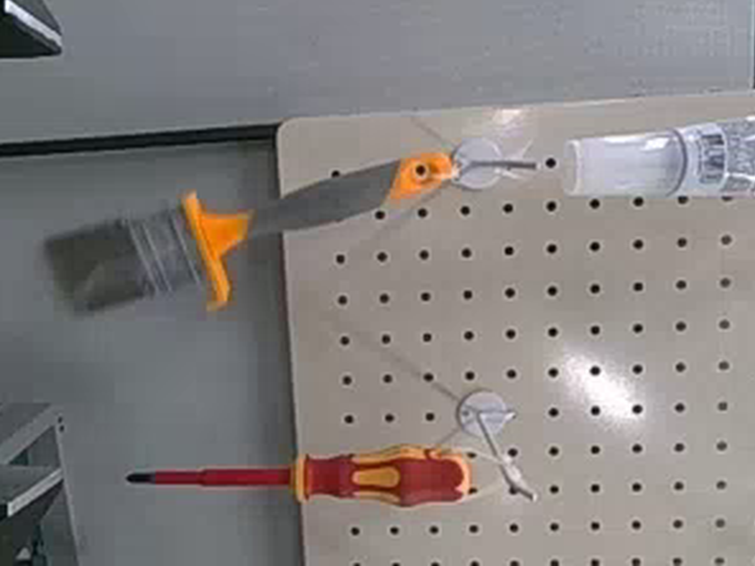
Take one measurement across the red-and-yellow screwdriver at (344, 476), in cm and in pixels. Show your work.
Actual size ~ 20.0 cm
Opposite edges: (128, 476), (470, 476)
Size in pixels = 470 - 128 = 342 px
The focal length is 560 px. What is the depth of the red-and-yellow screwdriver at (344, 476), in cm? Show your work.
Depth = focal length * actual size / size in pixels = 560 * 20.0 / 342 = 32.7 cm
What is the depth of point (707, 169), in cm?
27.1
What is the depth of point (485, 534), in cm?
40.4
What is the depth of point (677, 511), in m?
0.393
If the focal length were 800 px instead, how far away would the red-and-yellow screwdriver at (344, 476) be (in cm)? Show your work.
Depth = focal length * actual size / size in pixels = 800 * 20.0 / 342 = 46.8 cm
